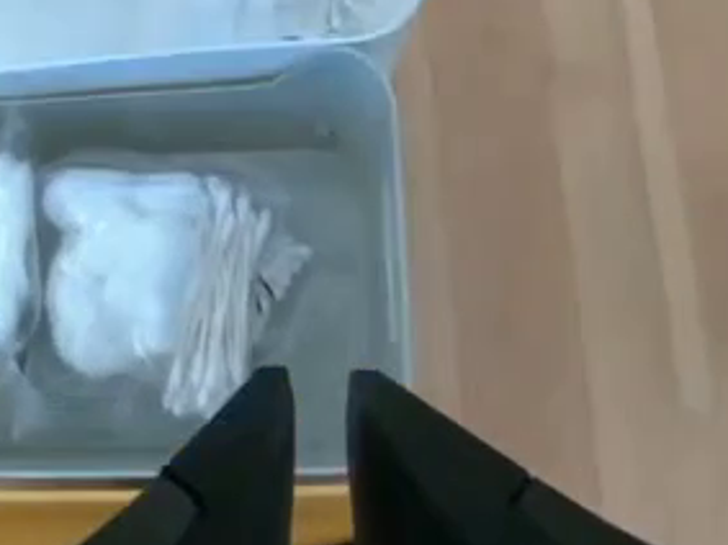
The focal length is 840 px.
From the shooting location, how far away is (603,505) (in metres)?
0.326

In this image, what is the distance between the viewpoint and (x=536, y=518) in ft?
0.228

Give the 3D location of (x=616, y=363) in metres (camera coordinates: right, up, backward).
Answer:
(0.095, -0.035, -0.337)

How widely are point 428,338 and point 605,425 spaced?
0.074 m

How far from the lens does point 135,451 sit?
283 millimetres

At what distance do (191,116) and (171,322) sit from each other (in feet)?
0.265

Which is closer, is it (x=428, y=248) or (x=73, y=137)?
(x=73, y=137)

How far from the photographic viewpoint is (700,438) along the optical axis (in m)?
0.331

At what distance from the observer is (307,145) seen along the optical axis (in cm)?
33.9

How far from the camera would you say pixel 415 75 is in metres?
0.362

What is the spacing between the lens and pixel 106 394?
285 millimetres

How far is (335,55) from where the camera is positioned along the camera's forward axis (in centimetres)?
27.9

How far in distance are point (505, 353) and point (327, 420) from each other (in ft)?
0.244

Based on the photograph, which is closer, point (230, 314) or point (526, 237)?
point (230, 314)

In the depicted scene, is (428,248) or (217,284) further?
(428,248)

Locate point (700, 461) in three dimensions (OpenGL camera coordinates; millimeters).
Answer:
(123, -70, -330)

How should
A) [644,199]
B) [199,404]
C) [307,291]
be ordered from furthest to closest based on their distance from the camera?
1. [644,199]
2. [307,291]
3. [199,404]

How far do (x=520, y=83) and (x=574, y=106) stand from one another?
2.4 centimetres

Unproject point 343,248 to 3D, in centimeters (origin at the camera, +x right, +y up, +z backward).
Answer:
(-1.0, 1.0, -33.5)

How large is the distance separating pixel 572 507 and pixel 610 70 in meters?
0.319

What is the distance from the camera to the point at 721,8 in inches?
14.50

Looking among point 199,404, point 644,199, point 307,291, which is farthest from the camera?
point 644,199

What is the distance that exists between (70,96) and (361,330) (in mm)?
141
